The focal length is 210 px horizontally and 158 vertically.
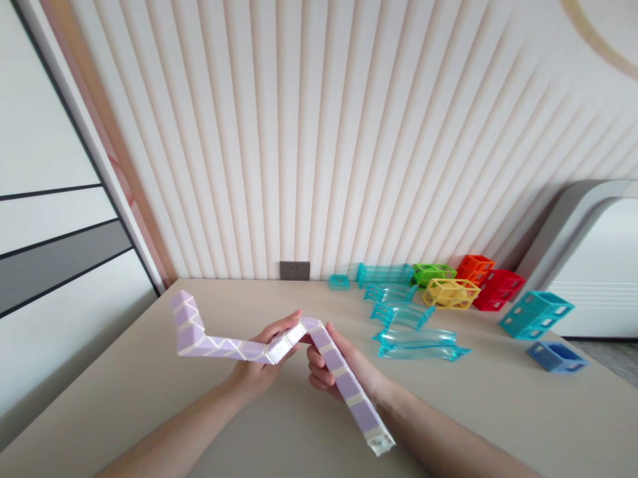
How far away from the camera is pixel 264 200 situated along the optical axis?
18.89 inches

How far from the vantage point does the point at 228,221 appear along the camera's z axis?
50.8cm

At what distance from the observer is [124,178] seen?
42.3cm

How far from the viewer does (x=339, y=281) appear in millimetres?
618

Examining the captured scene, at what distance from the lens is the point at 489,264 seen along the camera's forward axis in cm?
59.6

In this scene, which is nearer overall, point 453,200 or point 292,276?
point 453,200

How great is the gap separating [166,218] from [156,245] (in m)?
0.12

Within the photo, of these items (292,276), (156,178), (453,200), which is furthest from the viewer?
(292,276)

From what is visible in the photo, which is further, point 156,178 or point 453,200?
point 453,200

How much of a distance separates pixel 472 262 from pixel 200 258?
0.76 meters

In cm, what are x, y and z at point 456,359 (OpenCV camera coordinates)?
(25.3, 29.5, 41.9)

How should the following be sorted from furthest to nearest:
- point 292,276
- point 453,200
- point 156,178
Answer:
point 292,276, point 453,200, point 156,178

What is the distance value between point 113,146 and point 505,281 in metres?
0.94

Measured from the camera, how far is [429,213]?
529 mm

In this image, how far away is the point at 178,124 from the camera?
14.23 inches

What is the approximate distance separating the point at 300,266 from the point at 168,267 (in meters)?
0.41

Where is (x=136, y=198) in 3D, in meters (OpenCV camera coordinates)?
(-0.435, -0.127, 0.452)

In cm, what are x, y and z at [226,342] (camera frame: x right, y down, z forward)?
(-11.3, 16.5, 24.8)

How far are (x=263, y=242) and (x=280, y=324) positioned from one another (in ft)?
1.02

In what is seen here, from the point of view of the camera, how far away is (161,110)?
13.56 inches

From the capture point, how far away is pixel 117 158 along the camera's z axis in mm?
394

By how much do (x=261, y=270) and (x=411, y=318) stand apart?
412 mm
